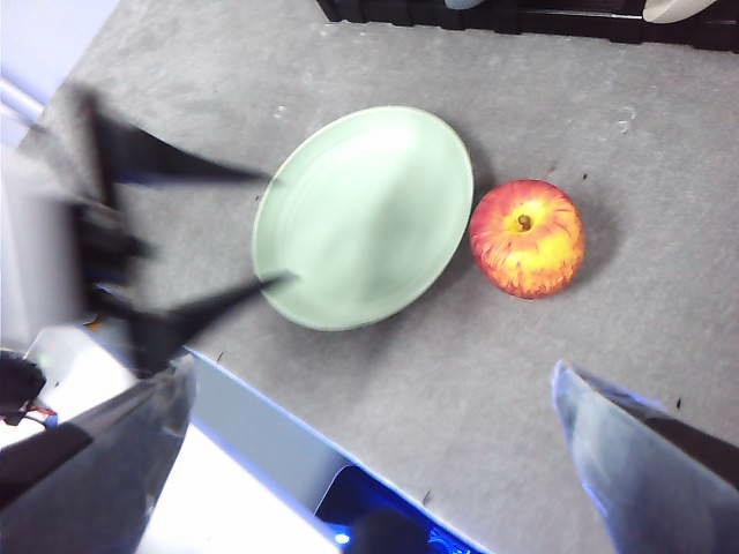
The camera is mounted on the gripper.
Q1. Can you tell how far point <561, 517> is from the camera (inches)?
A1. 11.9 in

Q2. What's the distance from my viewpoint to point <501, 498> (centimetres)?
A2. 32.1 cm

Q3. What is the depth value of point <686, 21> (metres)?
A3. 0.367 m

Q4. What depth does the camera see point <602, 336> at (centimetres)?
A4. 33.1 cm

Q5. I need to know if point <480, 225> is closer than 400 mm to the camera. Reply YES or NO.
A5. YES

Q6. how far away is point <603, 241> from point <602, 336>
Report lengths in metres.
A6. 0.066 m

